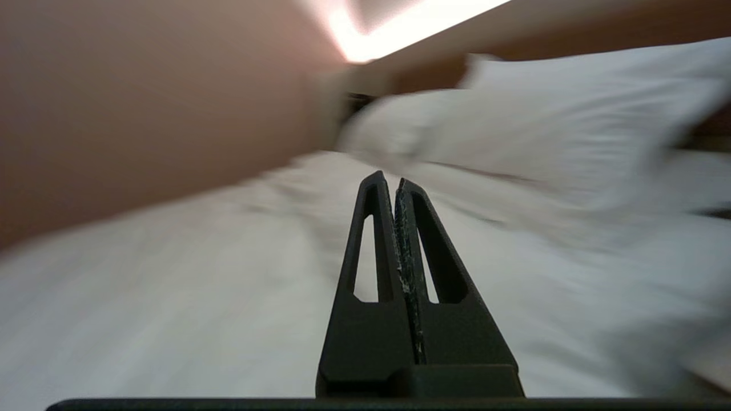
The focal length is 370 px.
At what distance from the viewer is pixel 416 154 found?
1.295 m

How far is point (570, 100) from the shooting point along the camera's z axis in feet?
2.496

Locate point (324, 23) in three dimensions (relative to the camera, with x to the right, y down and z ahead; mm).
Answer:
(-285, -1210, 2432)

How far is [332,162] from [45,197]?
5.912 feet

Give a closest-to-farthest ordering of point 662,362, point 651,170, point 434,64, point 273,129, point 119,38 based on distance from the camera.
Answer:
point 662,362
point 651,170
point 434,64
point 119,38
point 273,129

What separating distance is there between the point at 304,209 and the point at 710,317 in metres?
0.866

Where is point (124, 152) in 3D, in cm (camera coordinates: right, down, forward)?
(-145.0, -32.7, 219.8)

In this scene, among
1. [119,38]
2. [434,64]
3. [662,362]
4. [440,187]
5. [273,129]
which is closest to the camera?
[662,362]

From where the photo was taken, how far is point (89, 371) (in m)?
0.534

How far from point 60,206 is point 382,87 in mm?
2012

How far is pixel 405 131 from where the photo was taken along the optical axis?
1.323 metres

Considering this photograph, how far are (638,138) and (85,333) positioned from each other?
103.4 cm

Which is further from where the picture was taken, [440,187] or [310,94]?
[310,94]

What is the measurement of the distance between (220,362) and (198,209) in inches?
42.54

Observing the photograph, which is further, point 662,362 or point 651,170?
point 651,170

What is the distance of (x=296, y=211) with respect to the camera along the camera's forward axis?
3.466 ft

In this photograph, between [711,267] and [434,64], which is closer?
[711,267]

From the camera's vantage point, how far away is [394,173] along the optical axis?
1.274m

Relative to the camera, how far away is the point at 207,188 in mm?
2420

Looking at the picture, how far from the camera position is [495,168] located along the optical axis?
2.969 feet

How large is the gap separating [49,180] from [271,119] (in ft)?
4.283

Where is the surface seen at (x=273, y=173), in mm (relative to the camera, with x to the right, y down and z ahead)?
(-455, -166, 1806)

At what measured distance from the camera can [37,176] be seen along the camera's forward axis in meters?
2.071
